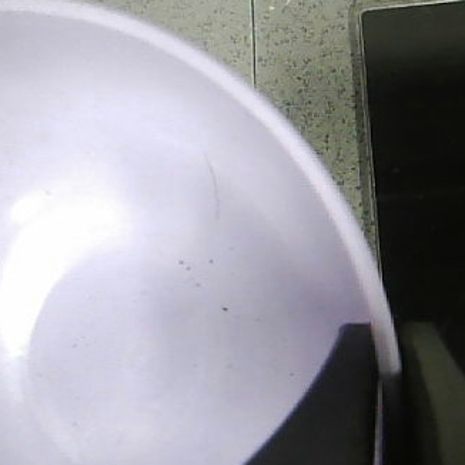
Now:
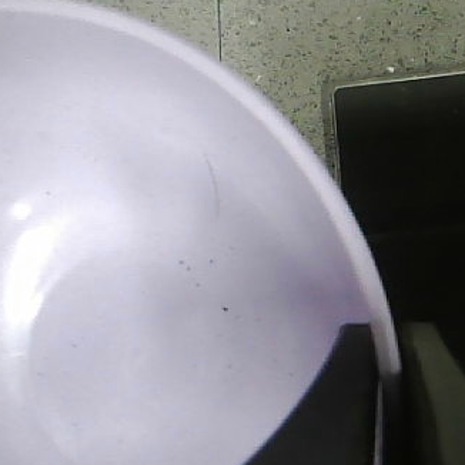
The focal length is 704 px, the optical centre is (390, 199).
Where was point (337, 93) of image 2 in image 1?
[364, 15]
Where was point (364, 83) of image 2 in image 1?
[390, 6]
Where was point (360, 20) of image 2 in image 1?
out of view
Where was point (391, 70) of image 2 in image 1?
out of view
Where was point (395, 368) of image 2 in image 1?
on the gripper
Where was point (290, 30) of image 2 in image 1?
out of view
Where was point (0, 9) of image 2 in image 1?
moved
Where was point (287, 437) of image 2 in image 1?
on the gripper
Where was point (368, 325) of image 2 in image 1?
on the gripper
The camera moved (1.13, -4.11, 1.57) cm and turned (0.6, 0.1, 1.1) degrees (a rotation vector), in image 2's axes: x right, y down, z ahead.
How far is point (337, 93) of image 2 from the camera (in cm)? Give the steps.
Same point in image 1: (364, 15)
Lens distortion: small
Without the rotation = (364, 15) rotated by (-0.6, -0.1, -1.1) degrees = (359, 23)
Disparity in y = 23 - 93 = -70 px
Pixels from centre = 23 - 199 = -176 px
Depth = (focal length * move down - pixels from centre * move ahead) / disparity = (704 * (-4.11) - (-176) * 1.57) / (-70) = (-2893.44 - (-276.32)) / (-70) = -2617.12 / (-70) = 37.4 cm
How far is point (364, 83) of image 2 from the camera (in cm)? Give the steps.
Same point in image 1: (390, 6)
Lens distortion: small
Without the rotation = (390, 6) rotated by (-0.6, -0.1, -1.1) degrees = (385, 14)
Disparity in y = 14 - 83 = -69 px
Pixels from centre = 14 - 199 = -185 px
Depth = (focal length * move down - pixels from centre * move ahead) / disparity = (704 * (-4.11) - (-185) * 1.57) / (-69) = (-2893.44 - (-290.45)) / (-69) = -2602.99 / (-69) = 37.7 cm
